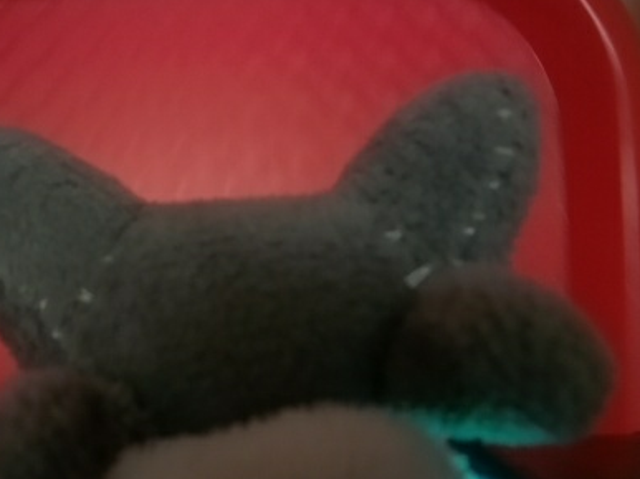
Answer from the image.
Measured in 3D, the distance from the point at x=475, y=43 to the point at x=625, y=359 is 3.9 inches.
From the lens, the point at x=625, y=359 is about 6.1 inches away.
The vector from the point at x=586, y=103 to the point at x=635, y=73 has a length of 0.6 inches.
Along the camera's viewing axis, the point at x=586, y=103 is 6.5 inches out.
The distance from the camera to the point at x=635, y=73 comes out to 6.3 inches.
